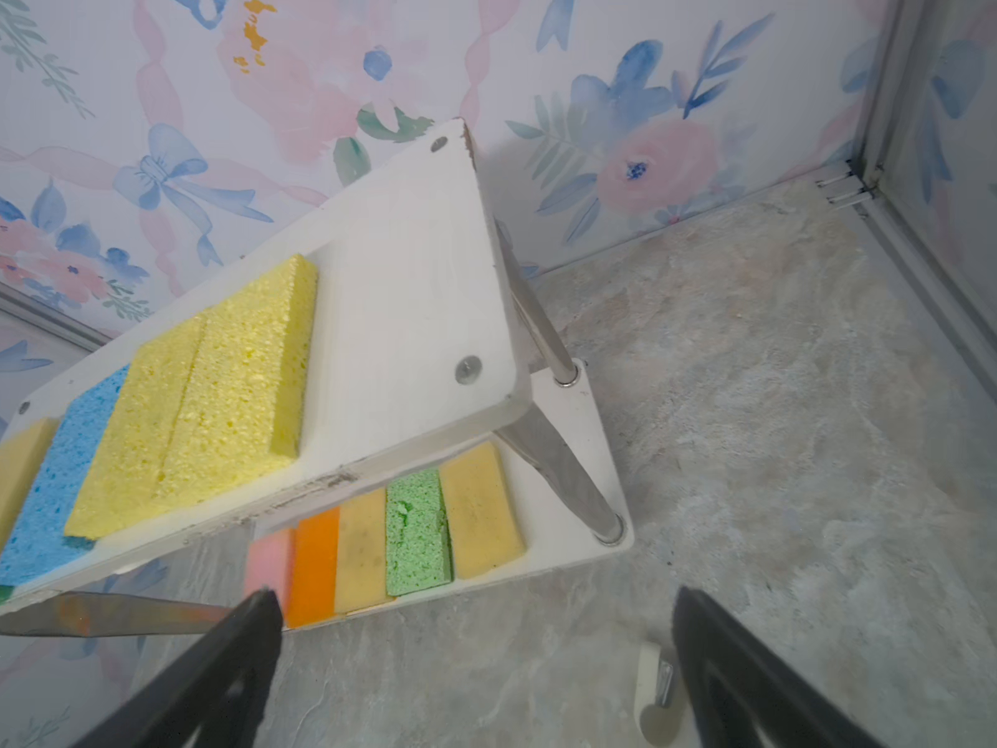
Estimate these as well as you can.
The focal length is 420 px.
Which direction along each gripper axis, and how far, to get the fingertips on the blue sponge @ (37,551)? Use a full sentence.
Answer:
Measured from the fingertips in the gripper's own frame, the blue sponge @ (37,551) lies 0.255 m to the left, 0.103 m down and 0.106 m forward.
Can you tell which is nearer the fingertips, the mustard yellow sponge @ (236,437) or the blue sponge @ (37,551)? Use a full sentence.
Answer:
In the comparison of the mustard yellow sponge @ (236,437) and the blue sponge @ (37,551), the gripper's nearest is the mustard yellow sponge.
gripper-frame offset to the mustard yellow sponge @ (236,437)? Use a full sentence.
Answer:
Measured from the fingertips in the gripper's frame, the mustard yellow sponge @ (236,437) lies 0.113 m to the left, 0.021 m down and 0.095 m forward.
